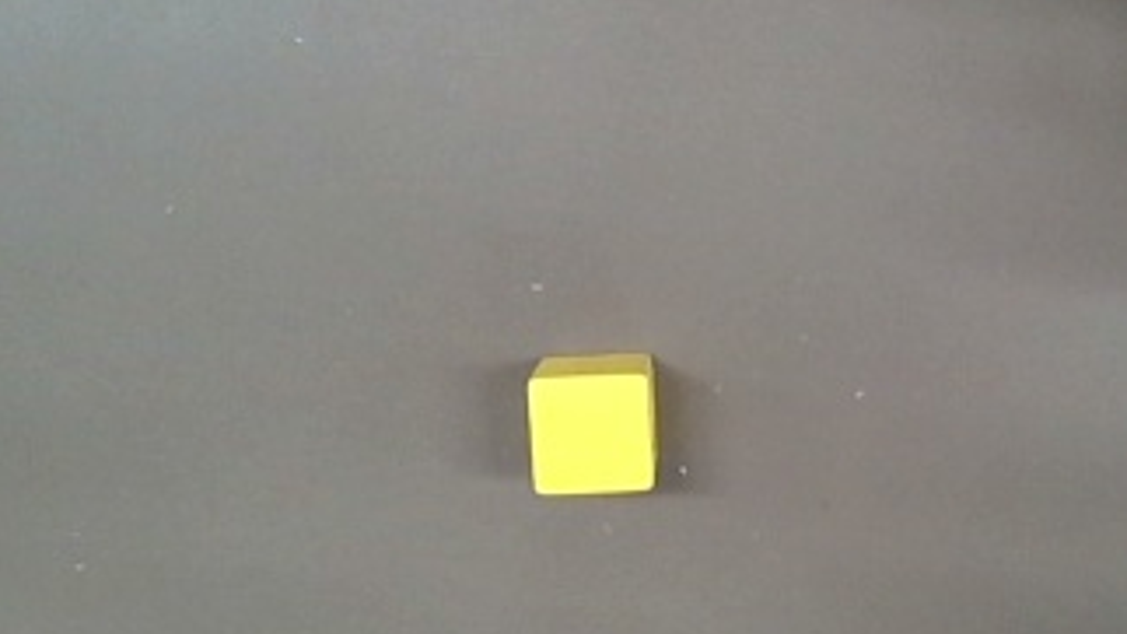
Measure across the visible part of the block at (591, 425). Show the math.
Real size ~ 5.5 cm
Endpoints: (526, 425), (659, 425)
Apparent size = 659 - 526 = 133 px
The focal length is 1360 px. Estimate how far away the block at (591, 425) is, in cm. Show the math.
Depth = focal length * real size / apparent size = 1360 * 5.5 / 133 = 56.2 cm
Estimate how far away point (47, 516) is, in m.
0.614
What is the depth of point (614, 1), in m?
0.594
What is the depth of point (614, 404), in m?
0.556
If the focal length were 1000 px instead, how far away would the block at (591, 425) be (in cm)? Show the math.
Depth = focal length * real size / apparent size = 1000 * 5.5 / 133 = 41.4 cm
